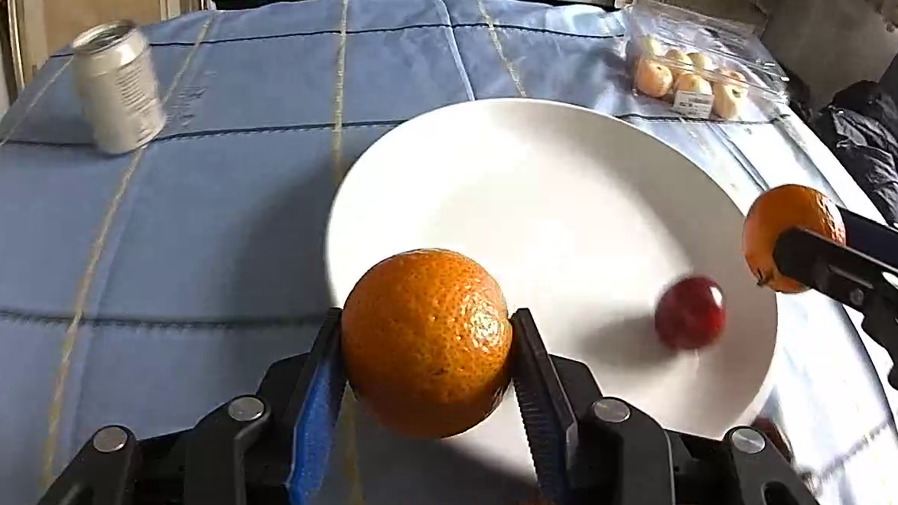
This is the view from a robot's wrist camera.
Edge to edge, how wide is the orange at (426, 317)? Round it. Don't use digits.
four centimetres
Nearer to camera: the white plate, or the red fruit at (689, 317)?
the red fruit
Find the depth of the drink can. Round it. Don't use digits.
twenty-six centimetres
